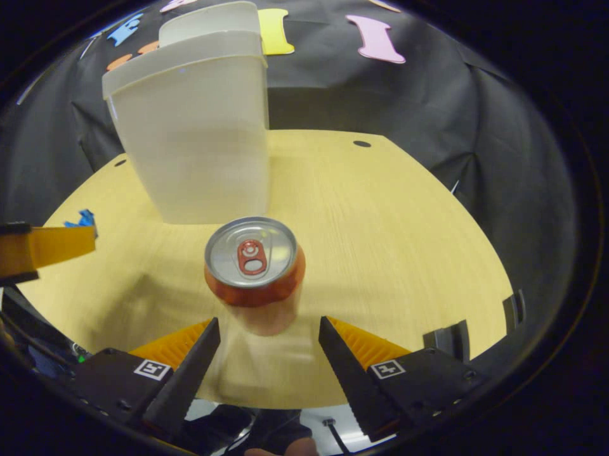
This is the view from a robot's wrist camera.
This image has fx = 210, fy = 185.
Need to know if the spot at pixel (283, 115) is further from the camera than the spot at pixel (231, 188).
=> Yes
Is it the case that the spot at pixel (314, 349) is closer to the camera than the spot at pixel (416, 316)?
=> Yes
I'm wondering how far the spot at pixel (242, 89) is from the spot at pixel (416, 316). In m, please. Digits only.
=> 0.338
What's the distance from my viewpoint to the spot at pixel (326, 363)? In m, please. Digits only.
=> 0.152
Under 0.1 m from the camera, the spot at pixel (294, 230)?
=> No
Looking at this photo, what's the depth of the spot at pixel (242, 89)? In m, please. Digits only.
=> 0.151
